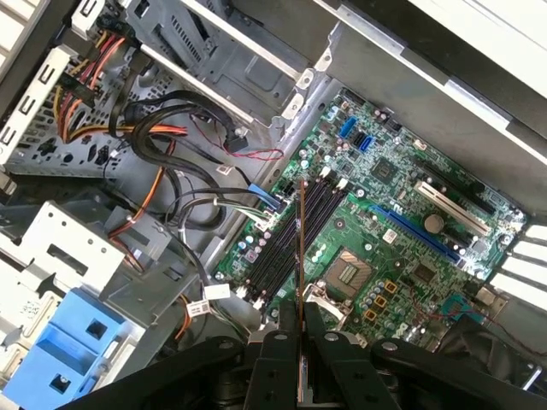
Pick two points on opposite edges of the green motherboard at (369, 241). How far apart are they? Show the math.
Real size ≈ 23.7 cm
Edge pixels: (278, 179), (467, 308)
Size in pixels = √((467 - 278)² + (308 - 179)²) = 229 px
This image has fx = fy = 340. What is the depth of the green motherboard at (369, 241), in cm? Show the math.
Depth = focal length × real size / size in pixels = 340 × 23.7 / 229 = 35.2 cm
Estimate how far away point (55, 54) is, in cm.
19.6
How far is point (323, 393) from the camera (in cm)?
9.7
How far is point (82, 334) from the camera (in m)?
0.21
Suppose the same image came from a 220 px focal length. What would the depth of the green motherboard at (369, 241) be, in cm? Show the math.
Depth = focal length × real size / size in pixels = 220 × 23.7 / 229 = 22.8 cm
